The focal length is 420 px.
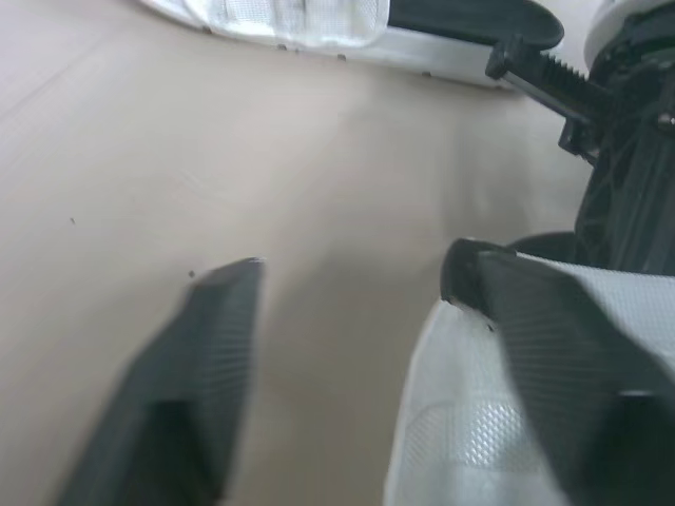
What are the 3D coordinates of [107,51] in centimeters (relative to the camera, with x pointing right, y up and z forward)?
(-11.7, 10.0, 20.5)

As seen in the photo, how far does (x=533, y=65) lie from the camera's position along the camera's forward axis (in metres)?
0.14

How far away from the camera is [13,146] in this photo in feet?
0.51

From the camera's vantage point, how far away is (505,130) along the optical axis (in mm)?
228

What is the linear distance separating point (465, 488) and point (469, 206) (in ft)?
0.41

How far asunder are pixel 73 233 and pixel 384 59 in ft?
0.59

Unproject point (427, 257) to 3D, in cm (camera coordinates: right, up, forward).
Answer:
(3.3, -0.2, 15.8)

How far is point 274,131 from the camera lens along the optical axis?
18.8cm

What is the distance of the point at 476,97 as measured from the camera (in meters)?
0.24

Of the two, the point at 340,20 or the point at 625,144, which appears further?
the point at 340,20

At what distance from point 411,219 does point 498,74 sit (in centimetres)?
6.1

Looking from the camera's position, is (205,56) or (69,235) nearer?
(69,235)

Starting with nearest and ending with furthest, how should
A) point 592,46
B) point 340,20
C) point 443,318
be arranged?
point 443,318
point 592,46
point 340,20

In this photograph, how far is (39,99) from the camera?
0.573 feet

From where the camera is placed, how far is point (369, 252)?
154mm

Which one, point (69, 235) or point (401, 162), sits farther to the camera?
point (401, 162)

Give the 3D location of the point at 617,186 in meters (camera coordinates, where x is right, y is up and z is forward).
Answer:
(0.082, 0.019, 0.123)

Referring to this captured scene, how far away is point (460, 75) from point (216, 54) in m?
0.14

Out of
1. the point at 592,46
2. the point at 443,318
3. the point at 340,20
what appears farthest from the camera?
the point at 340,20

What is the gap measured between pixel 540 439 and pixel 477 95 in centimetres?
21.8

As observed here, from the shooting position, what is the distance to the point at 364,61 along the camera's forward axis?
23.5cm

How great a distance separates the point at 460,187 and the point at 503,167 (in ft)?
0.11

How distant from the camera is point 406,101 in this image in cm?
22.6
